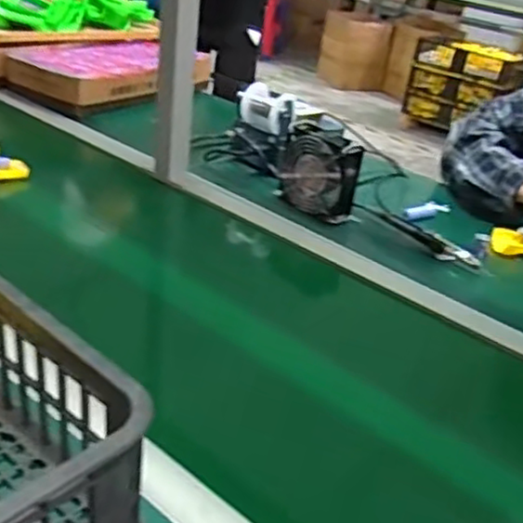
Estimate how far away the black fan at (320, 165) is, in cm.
99.9
